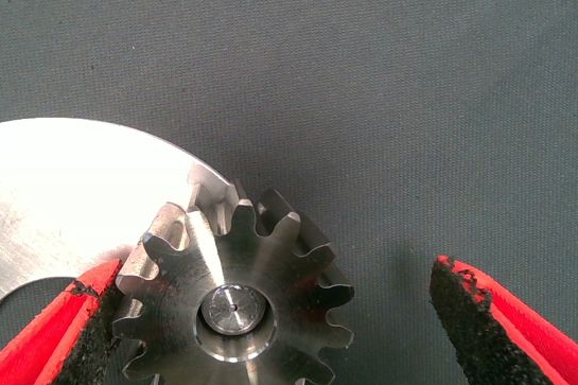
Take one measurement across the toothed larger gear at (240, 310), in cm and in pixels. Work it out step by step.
Real span ≈ 4.7 cm
Opposite edges: (114, 324), (350, 298)
Span in the image = √((350 - 114)² + (324 - 298)²) = 237 px
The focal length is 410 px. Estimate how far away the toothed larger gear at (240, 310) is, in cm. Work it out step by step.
Depth = focal length × real span / span in the image = 410 × 4.7 / 237 = 8.1 cm
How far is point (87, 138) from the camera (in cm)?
10.6
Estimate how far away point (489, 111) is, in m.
0.125
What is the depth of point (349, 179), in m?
0.123
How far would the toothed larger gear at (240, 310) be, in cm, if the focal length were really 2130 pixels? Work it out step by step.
Depth = focal length × real span / span in the image = 2130 × 4.7 / 237 = 42.2 cm
